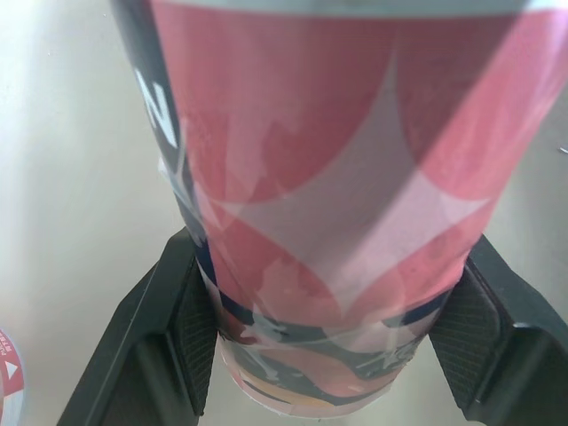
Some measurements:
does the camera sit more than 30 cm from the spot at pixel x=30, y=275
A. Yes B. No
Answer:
B. No
